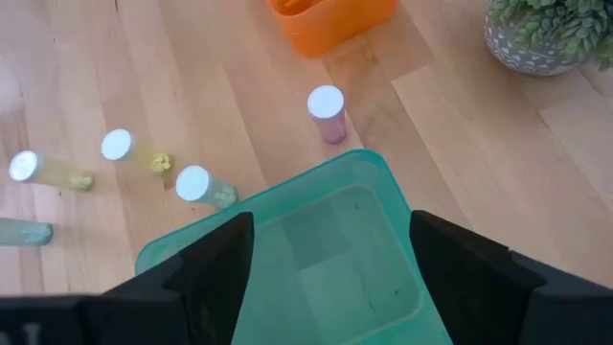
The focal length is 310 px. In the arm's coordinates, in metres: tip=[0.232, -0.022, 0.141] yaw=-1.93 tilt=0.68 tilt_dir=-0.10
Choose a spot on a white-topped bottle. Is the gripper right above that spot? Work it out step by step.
White-topped bottle: pixel (203, 190)
Going straight down, the gripper lands at: (356, 249)
Error right in the image: about -0.104 m
Error up in the image: about 0.038 m
Image right, in the arm's axes = (cos(yaw), sin(yaw)) = (cos(-1.93), sin(-1.93)) = (-0.352, -0.936)
Image up, in the arm's axes = (-sin(yaw), cos(yaw)) = (0.936, -0.352)
Move = error right * image right + error up * image up = -0.104 * (-0.352, -0.936) + 0.038 * (0.936, -0.352) = (0.072, 0.084) m
New position = tip + move = (0.232, -0.022) + (0.072, 0.084) = (0.304, 0.062) m
Distance to move = sqrt(0.072^2 + 0.084^2) = 0.111 m
Lined up (within 0.02 m)? 0.111 >= 0.02, so no
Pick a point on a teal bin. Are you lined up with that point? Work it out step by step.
Teal bin: pixel (337, 292)
Going straight down, the gripper lands at: (356, 249)
Error right in the image: about -0.017 m
Error up in the image: about -0.034 m
Image right, in the arm's axes = (cos(yaw), sin(yaw)) = (cos(-1.93), sin(-1.93)) = (-0.352, -0.936)
Image up, in the arm's axes = (-sin(yaw), cos(yaw)) = (0.936, -0.352)
Move = error right * image right + error up * image up = -0.017 * (-0.352, -0.936) + (-0.034) * (0.936, -0.352) = (-0.026, 0.028) m
New position = tip + move = (0.232, -0.022) + (-0.026, 0.028) = (0.206, 0.006) m
Distance to move = sqrt((-0.026)^2 + 0.028^2) = 0.038 m
Lined up (within 0.02 m)? 0.038 >= 0.02, so no
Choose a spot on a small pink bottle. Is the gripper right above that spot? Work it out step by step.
Small pink bottle: pixel (327, 100)
Going straight down, the gripper lands at: (356, 249)
Error right in the image: about -0.014 m
Error up in the image: about 0.102 m
Image right, in the arm's axes = (cos(yaw), sin(yaw)) = (cos(-1.93), sin(-1.93)) = (-0.352, -0.936)
Image up, in the arm's axes = (-sin(yaw), cos(yaw)) = (0.936, -0.352)
Move = error right * image right + error up * image up = -0.014 * (-0.352, -0.936) + 0.102 * (0.936, -0.352) = (0.100, -0.023) m
New position = tip + move = (0.232, -0.022) + (0.100, -0.023) = (0.332, -0.045) m
Distance to move = sqrt(0.100^2 + (-0.023)^2) = 0.103 m
Lined up (within 0.02 m)? 0.103 >= 0.02, so no
